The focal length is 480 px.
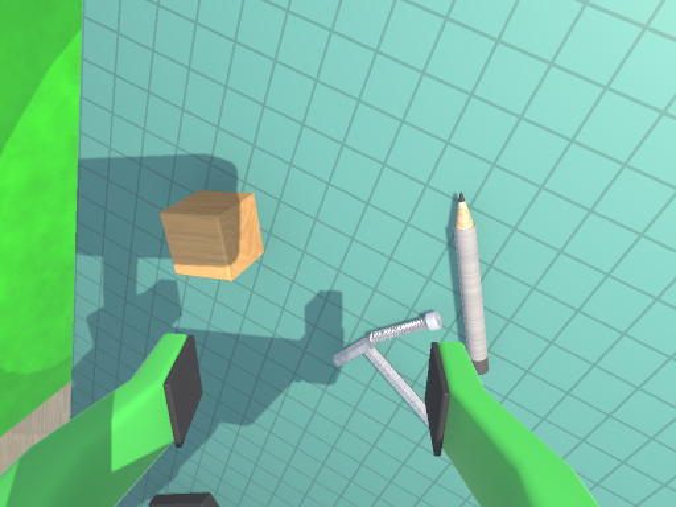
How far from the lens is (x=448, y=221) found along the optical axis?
223 mm

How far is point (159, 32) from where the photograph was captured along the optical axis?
0.235m

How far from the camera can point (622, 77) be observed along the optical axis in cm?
17.4

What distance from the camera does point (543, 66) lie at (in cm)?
18.2

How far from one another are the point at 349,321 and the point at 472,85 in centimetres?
13.9

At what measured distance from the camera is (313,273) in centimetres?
26.5

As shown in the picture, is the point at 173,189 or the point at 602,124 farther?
the point at 173,189

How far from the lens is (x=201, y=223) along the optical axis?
0.232 meters

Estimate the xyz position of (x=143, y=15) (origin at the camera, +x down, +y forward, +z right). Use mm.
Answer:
(-115, 234, -94)

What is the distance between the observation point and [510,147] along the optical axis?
0.653 ft

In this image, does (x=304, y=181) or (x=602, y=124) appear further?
(x=304, y=181)

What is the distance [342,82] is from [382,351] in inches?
5.69

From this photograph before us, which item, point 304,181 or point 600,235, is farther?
point 304,181

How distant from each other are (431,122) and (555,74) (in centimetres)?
5.0

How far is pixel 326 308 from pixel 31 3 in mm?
519

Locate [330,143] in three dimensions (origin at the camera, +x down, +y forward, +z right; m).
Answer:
(-0.052, 0.228, -0.003)

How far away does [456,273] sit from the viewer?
233 millimetres
